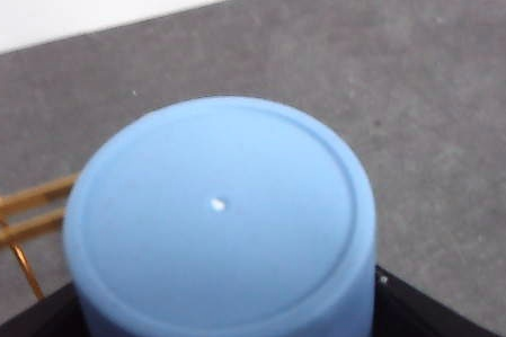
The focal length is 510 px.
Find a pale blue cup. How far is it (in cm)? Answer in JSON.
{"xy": [221, 218], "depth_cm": 9.0}
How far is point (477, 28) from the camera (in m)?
0.578
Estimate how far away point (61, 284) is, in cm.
34.1
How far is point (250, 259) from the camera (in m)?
0.086
